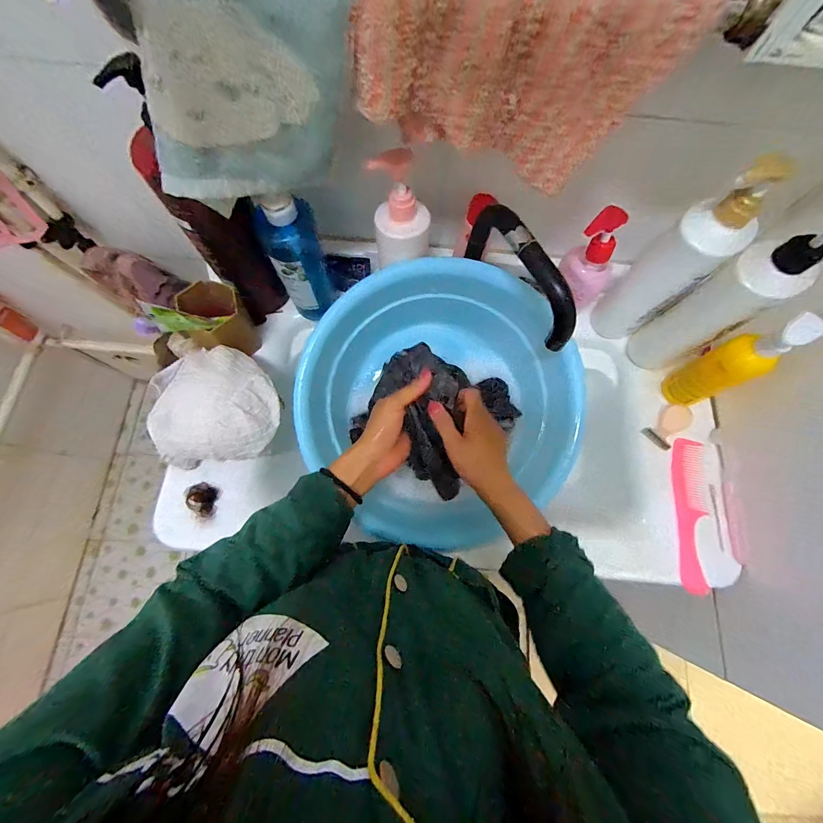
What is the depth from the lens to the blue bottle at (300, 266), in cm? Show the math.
Edges: (277, 196), (312, 320)
Actual size across the view ≈ 17.0 cm
Size in pixels = √((312 - 277)² + (320 - 196)²) = 129 px
Focal length ≈ 350 px
Distance = focal length × actual size / size in pixels = 350 × 17.0 / 129 = 46.1 cm
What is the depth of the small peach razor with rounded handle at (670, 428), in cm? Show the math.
Edges: (687, 406), (654, 444)
Actual size across the view ≈ 7.5 cm
Size in pixels = √((687 - 654)² + (444 - 406)²) = 50 px
Distance = focal length × actual size / size in pixels = 350 × 7.5 / 50 = 52.5 cm
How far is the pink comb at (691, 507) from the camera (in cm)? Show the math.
Edges: (685, 439), (699, 596)
Actual size across the view ≈ 22.2 cm
Size in pixels = √((699 - 685)² + (596 - 439)²) = 158 px
Distance = focal length × actual size / size in pixels = 350 × 22.2 / 158 = 49.2 cm
